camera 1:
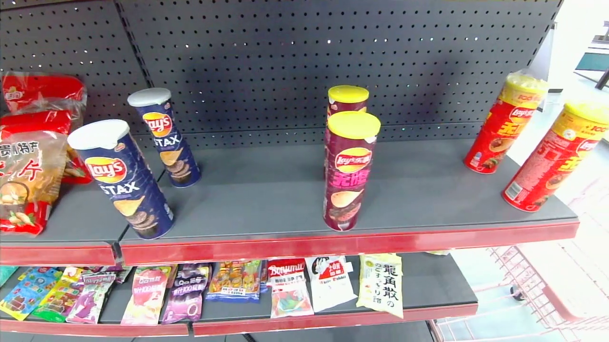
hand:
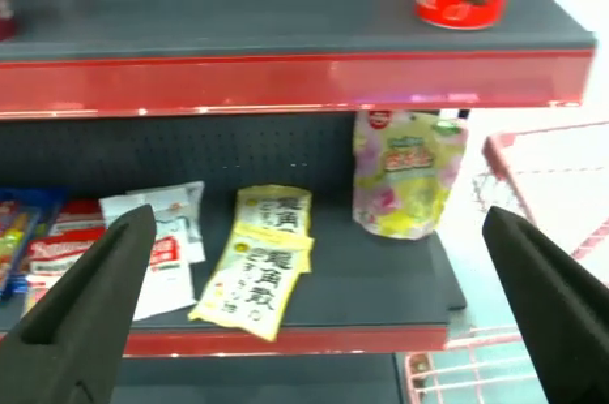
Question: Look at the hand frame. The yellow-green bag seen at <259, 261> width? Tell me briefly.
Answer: The yellow-green bag seen at <259, 261>: about 12 cm.

